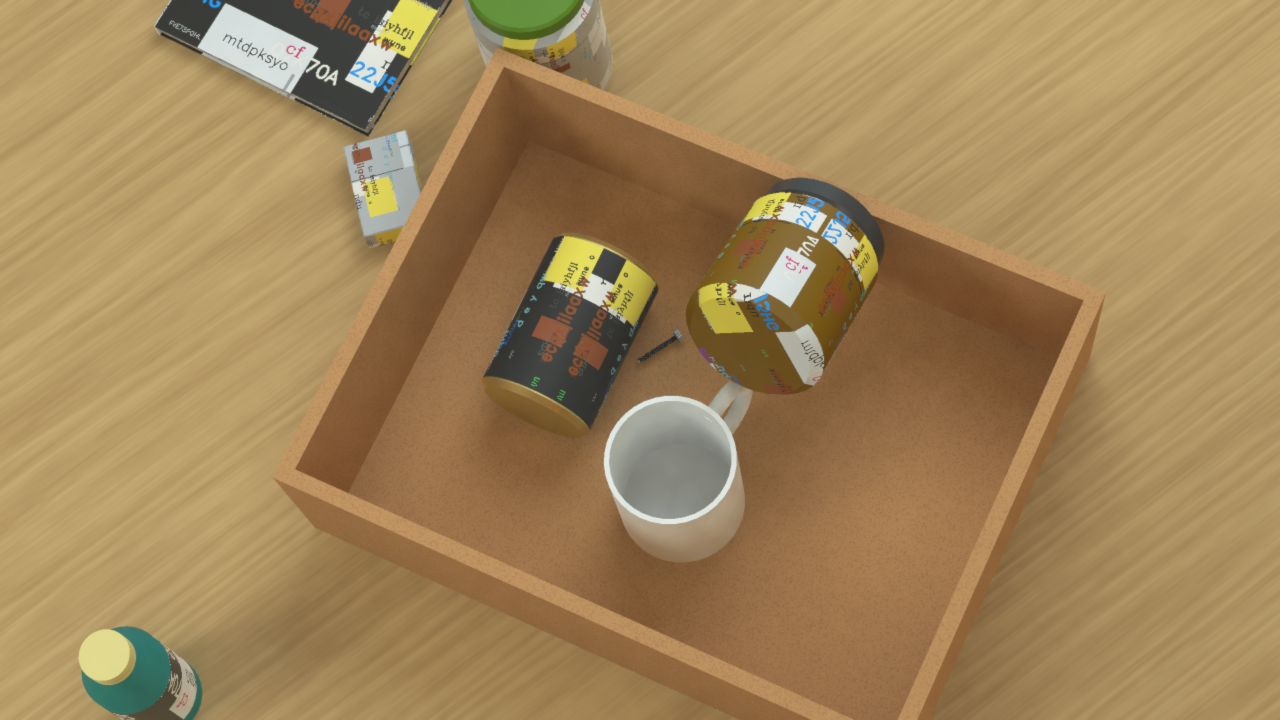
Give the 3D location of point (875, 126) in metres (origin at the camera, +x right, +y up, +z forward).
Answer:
(0.153, 0.152, 1.683)

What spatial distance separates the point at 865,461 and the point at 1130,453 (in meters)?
0.164

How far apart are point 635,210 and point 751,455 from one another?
0.182 m

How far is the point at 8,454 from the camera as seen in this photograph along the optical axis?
1.667m

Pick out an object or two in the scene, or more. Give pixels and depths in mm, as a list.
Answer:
- can [570,334]: 1577 mm
- bottle [138,676]: 1504 mm

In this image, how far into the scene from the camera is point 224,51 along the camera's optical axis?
172.8 cm

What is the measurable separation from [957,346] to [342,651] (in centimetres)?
43.0

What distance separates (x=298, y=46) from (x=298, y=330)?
0.644ft

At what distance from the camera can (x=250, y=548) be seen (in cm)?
163.3

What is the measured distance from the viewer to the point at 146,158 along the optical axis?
1.723 meters

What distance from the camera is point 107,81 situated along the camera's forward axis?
1.743 m

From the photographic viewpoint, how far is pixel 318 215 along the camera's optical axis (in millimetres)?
1699

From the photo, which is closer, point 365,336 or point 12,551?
point 365,336

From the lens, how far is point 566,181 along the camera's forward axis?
5.536 ft

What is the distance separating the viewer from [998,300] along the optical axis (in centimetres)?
157.5

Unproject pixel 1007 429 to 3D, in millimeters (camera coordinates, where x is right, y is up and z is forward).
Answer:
(229, -43, 1610)
